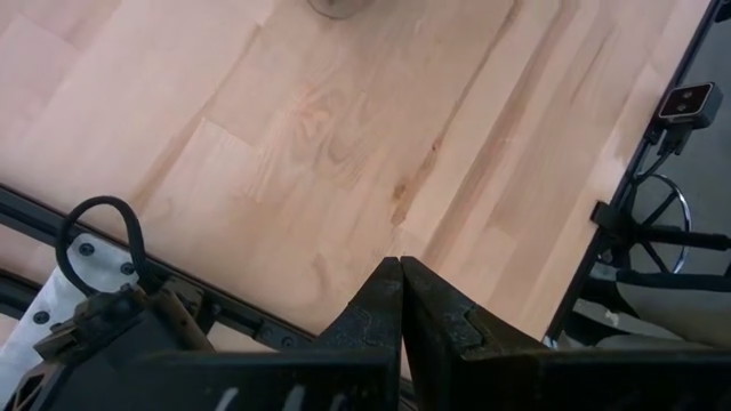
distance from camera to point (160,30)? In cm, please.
approximately 28.8 cm
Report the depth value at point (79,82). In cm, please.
approximately 27.4 cm
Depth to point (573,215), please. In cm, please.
approximately 42.3 cm
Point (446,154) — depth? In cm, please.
approximately 36.9 cm
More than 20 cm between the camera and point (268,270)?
yes
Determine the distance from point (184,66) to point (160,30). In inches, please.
approximately 1.2 in
